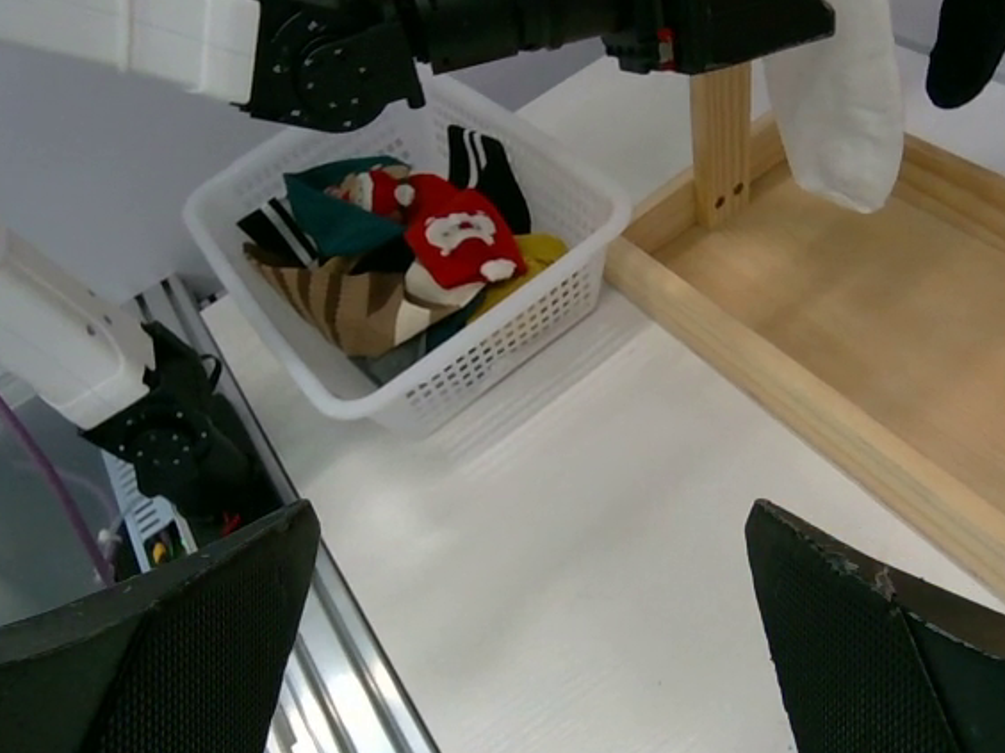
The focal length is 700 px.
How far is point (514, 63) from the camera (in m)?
0.80
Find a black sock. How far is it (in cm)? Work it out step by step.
Position in the image: (980, 16)
Edges: (939, 19), (1002, 53)
Size in the image = √((1002 − 939)² + (53 − 19)²) = 72 px
Real size ≈ 3.7 cm
Depth = focal length × real size ÷ size in the image = 700 × 3.7 ÷ 72 = 36.0 cm
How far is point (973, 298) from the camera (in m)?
0.50
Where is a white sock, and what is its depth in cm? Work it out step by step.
Position in the image: (834, 88)
Edges: (774, 107), (900, 91)
Size in the image = √((900 − 774)² + (107 − 91)²) = 127 px
Real size ≈ 7.3 cm
Depth = focal length × real size ÷ size in the image = 700 × 7.3 ÷ 127 = 40.2 cm
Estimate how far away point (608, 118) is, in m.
0.71
